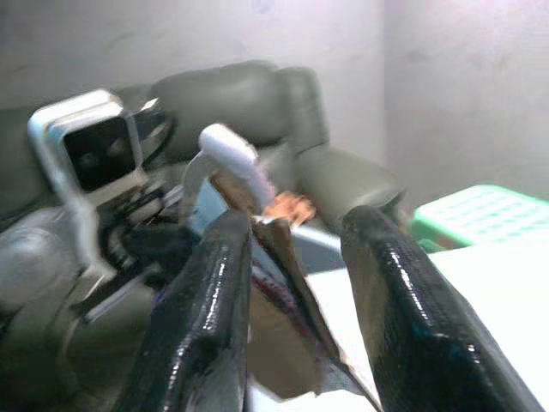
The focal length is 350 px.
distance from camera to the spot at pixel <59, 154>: 7 in
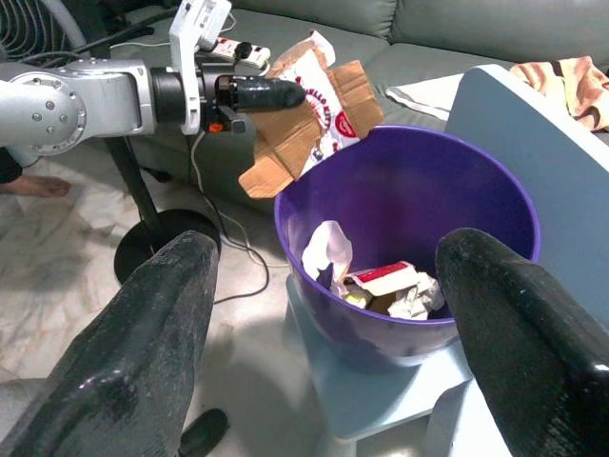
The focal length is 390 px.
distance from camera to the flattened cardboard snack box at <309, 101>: 16 in
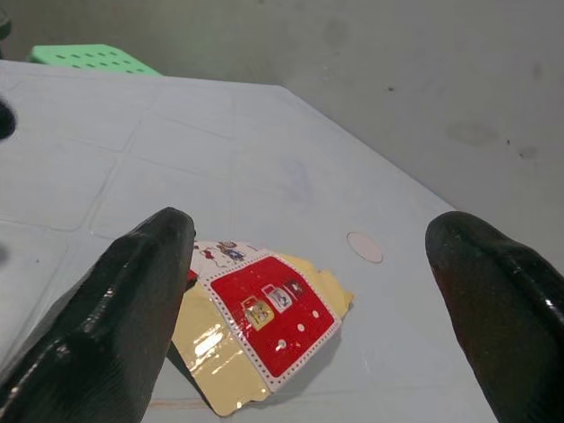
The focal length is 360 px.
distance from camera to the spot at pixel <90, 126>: 14 in
